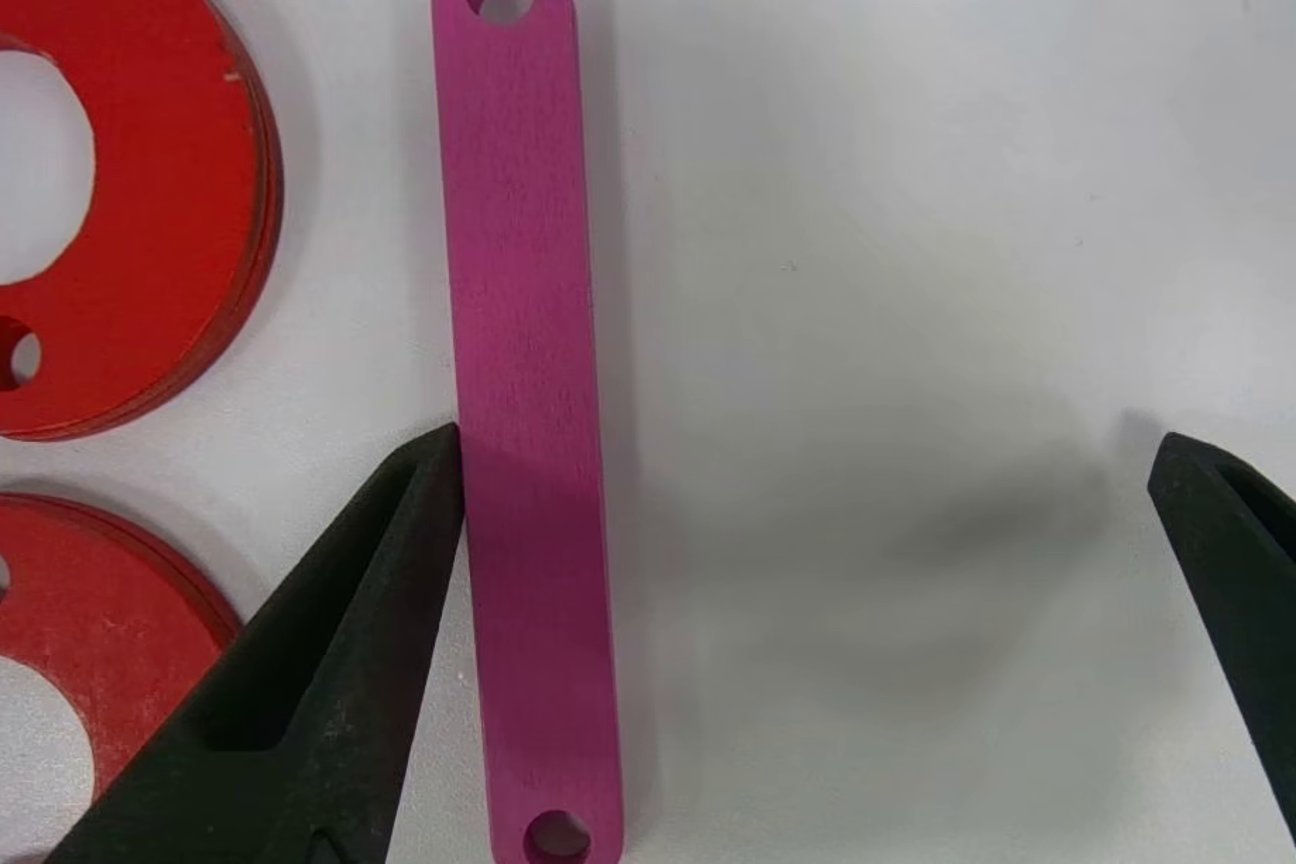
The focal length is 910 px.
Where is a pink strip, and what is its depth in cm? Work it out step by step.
Pixel: (528, 451)
Edges: (462, 454), (600, 445)
Size in the image = sqrt((600 - 462)**2 + (454 - 445)**2) = 138 px
True size ~ 1.7 cm
Depth = focal length * true size / size in the image = 910 * 1.7 / 138 = 11.2 cm
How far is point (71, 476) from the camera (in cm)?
12.3
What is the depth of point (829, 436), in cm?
12.9
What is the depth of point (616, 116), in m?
0.126
